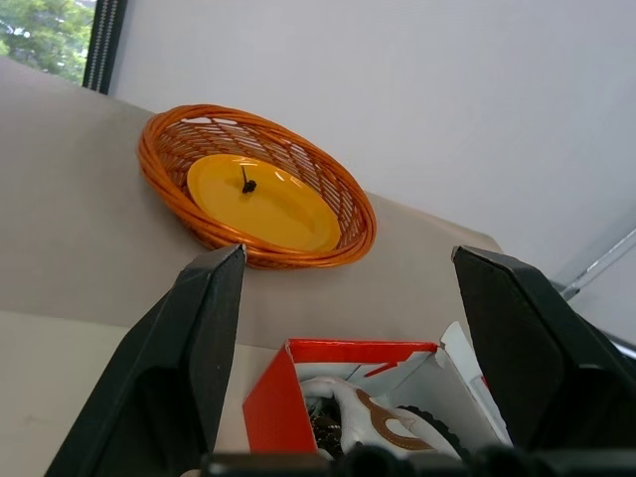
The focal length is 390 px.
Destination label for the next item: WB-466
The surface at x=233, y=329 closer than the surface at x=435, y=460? No
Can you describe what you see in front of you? My two dark gripper fingers reach over a pale surface, with an orange woven basket holding a yellow plate beyond them. Nearer to me is an open red and white box with a white and brown object inside. A plain light wall fills the background, with some greenery visible at the upper left.
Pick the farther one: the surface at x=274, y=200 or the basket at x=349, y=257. The surface at x=274, y=200
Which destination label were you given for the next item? WB-466
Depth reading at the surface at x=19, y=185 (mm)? 338mm
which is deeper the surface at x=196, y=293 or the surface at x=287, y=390 The surface at x=287, y=390
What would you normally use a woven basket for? Holding or carrying things
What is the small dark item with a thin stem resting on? The yellow plate
